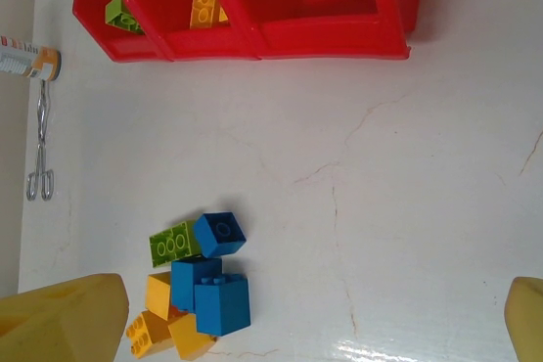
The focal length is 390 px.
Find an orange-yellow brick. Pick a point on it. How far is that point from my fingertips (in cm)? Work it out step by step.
Where the fingertips would meet: at (316, 294), depth: about 9.4 cm
Orange-yellow brick: at (149, 335), depth: about 34.2 cm
Forward = object depth - fingertip depth = 34.2 - 9.4 = 24.8 cm
Right of the fingertips: about -14.7 cm
Down from the fingertips: about 12.7 cm
Distance = sqrt(forward^2 + right^2 + down^2) = sqrt(24.8^2 + (-14.7)^2 + 12.7^2) = 31.5 cm
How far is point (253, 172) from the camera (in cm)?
33.0
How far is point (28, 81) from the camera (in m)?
0.757
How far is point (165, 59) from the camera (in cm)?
36.9
